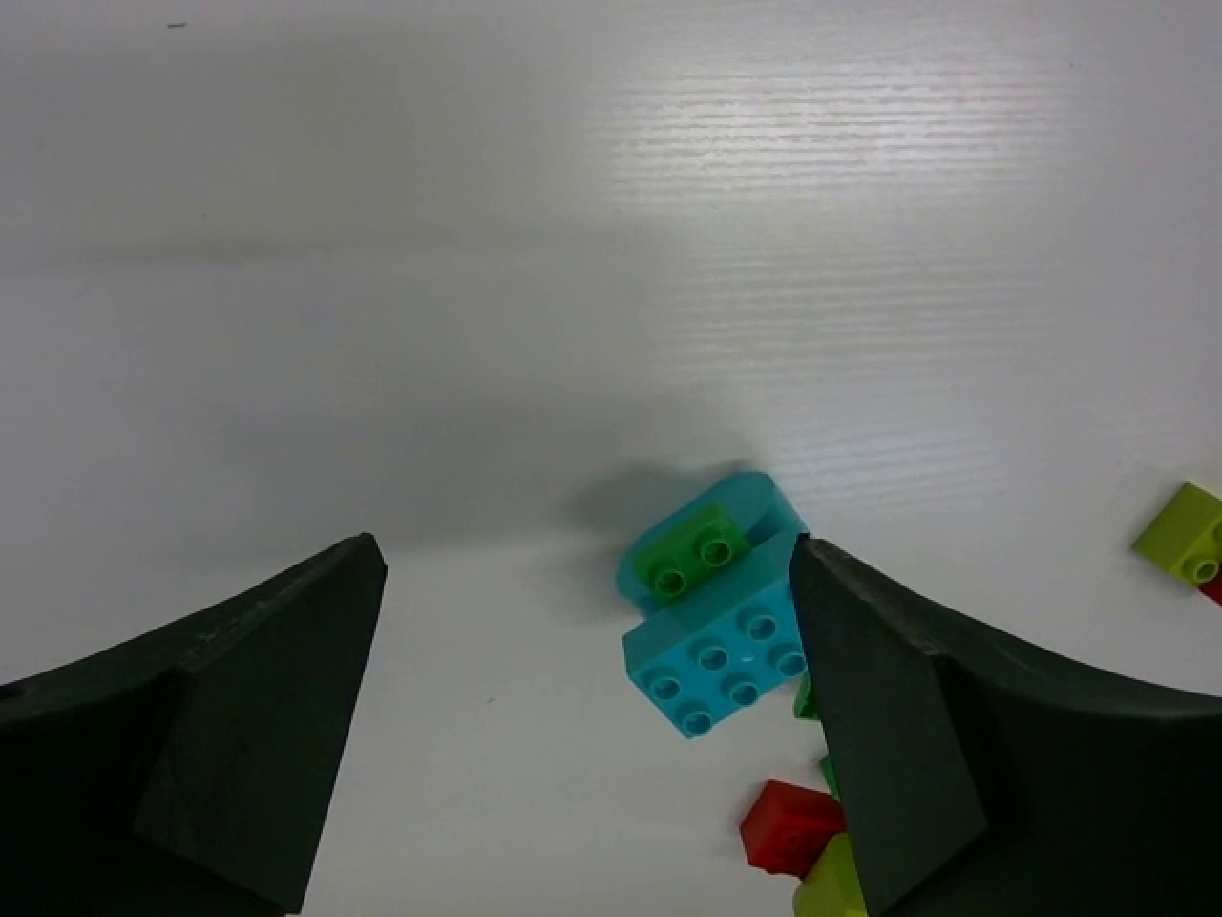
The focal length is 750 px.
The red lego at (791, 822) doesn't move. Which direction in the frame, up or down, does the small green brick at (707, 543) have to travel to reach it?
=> Down.
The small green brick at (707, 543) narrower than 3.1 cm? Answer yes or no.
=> Yes.
